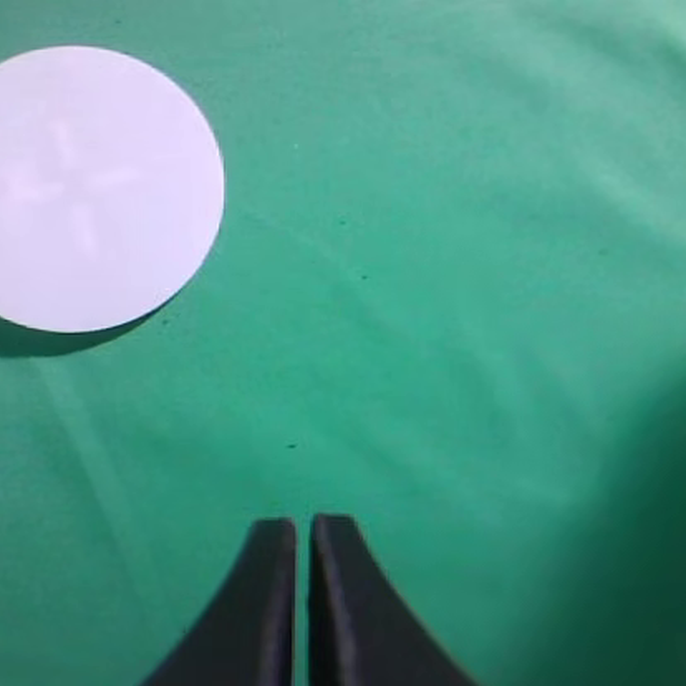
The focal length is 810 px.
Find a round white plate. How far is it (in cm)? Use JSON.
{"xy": [72, 189], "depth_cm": 32.6}
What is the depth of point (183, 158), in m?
0.328
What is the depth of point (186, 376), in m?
0.318
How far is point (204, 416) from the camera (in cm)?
31.4
